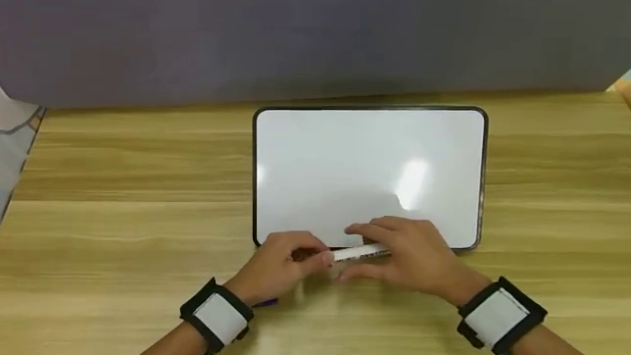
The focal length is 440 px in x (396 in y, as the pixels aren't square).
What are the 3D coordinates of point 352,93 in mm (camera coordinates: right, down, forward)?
(66, -167, 796)

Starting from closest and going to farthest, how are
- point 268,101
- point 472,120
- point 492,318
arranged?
point 492,318 → point 472,120 → point 268,101

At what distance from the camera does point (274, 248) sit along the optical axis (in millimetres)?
500

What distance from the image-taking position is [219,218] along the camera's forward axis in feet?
2.07

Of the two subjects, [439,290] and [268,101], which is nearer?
[439,290]

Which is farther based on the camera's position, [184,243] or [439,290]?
[184,243]

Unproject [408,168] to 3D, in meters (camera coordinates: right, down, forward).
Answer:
(0.117, -0.014, 0.580)

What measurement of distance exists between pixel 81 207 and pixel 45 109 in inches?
9.04

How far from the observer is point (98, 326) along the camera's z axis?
0.54 metres

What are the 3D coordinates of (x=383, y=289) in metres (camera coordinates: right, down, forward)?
(0.085, 0.157, 0.598)

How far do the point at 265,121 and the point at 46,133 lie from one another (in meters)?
0.39

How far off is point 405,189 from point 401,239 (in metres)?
0.10

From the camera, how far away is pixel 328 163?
56.8 cm

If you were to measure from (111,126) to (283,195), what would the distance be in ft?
1.09

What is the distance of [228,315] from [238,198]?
9.43 inches

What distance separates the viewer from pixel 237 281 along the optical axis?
1.594 ft

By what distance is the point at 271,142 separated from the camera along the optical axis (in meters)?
0.57

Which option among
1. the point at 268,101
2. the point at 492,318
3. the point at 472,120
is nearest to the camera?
the point at 492,318

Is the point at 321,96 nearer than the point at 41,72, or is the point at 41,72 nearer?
the point at 41,72

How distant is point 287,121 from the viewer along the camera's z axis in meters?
0.56

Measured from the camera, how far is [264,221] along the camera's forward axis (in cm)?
58.9

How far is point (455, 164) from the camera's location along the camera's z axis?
23.08 inches

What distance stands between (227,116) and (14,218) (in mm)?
359
